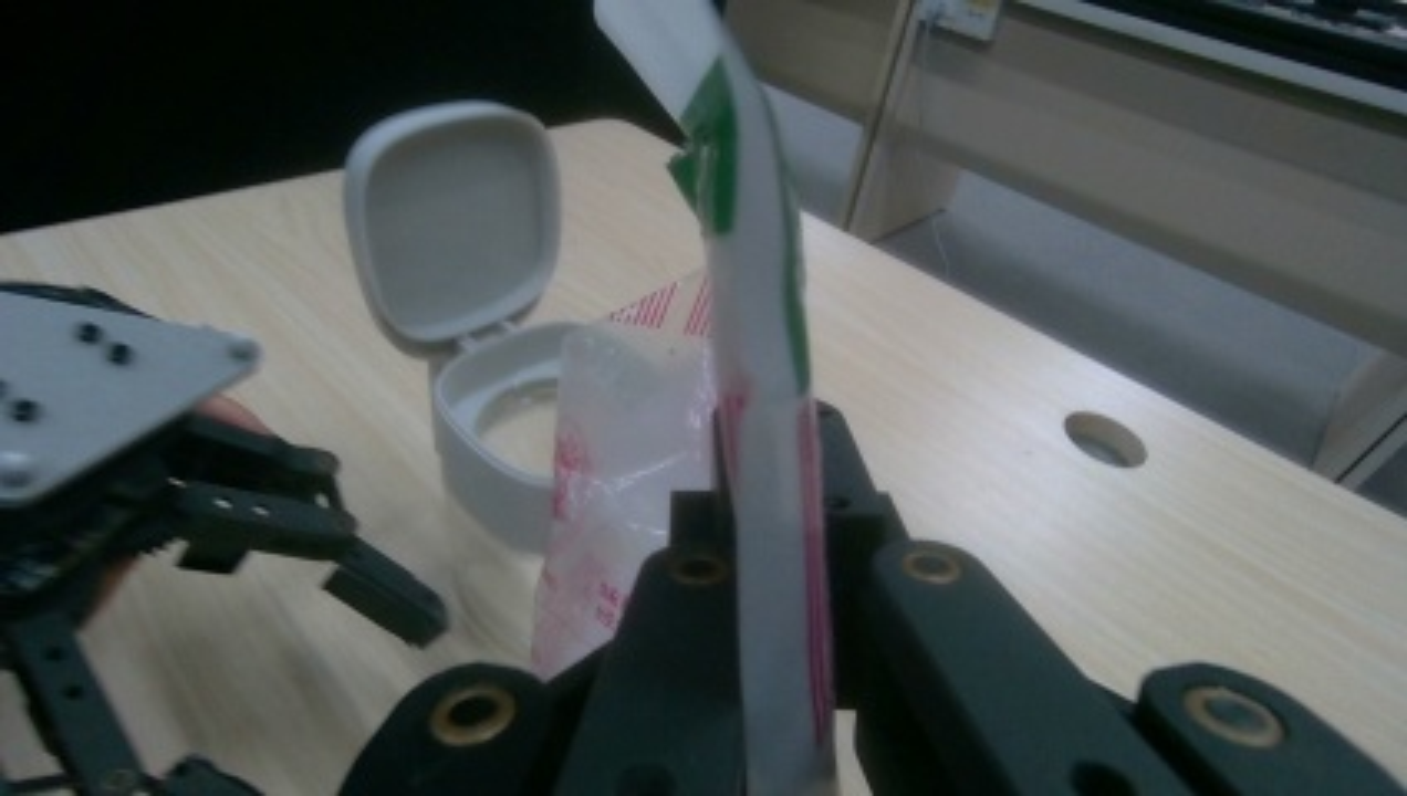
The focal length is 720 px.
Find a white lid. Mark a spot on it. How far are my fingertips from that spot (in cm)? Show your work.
Where the fingertips would meet: at (758, 440), depth ~ 11.2 cm
White lid: at (452, 200), depth ~ 23.2 cm
Ahead = object depth - fingertip depth = 23.2 - 11.2 = 12.0 cm
Right of the fingertips ~ -8.9 cm
Down from the fingertips ~ -7.0 cm
Total distance = sqrt(ahead**2 + right**2 + down**2) = sqrt(12.0**2 + (-8.9)**2 + (-7.0)**2) = 16.5 cm
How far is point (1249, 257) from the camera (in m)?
1.42
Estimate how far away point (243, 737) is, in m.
0.24
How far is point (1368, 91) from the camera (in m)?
1.17
